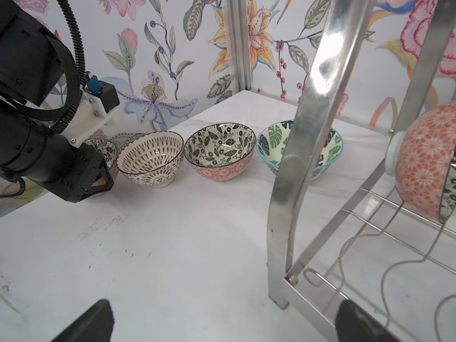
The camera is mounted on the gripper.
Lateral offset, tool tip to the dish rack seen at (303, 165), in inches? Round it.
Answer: 2 inches right
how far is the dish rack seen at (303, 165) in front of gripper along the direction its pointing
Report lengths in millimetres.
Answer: 69 millimetres
